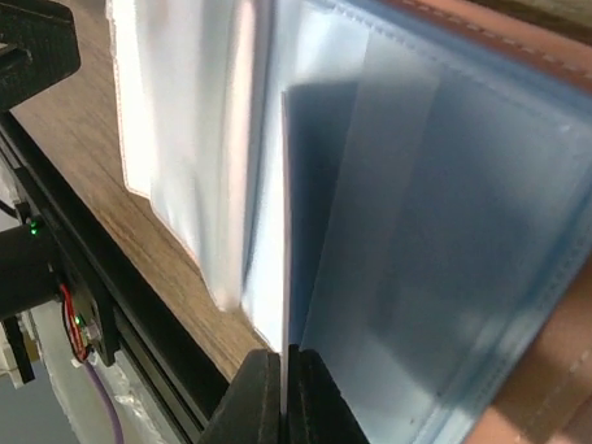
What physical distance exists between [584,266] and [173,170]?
113 millimetres

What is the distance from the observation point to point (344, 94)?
90 mm

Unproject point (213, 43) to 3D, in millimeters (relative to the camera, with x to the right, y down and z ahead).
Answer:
(-19, -41, 113)

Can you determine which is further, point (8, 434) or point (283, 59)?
point (8, 434)

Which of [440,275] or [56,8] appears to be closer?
[440,275]

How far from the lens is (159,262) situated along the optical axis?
8.97 inches

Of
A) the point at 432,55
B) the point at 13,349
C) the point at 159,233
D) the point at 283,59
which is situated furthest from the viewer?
the point at 13,349

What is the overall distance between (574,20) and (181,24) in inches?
3.42

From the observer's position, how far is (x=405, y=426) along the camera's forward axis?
0.356ft

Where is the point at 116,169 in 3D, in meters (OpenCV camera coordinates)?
(-0.084, -0.025, 0.233)

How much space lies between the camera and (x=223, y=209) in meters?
0.134

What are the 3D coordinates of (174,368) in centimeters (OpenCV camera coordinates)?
(-6.2, 7.4, 26.0)

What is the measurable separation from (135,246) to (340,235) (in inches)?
6.62

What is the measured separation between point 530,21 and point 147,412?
317mm

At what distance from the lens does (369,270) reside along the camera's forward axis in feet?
0.331

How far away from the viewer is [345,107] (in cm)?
9.1

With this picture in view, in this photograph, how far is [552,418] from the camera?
86mm

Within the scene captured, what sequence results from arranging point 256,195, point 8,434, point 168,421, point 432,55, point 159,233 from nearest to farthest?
point 432,55 < point 256,195 < point 159,233 < point 168,421 < point 8,434

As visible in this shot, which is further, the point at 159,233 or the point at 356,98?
the point at 159,233

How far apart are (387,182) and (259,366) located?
0.126ft

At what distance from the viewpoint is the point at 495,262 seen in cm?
7.9

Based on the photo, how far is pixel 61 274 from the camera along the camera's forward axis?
366 millimetres

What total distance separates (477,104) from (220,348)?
15.6cm
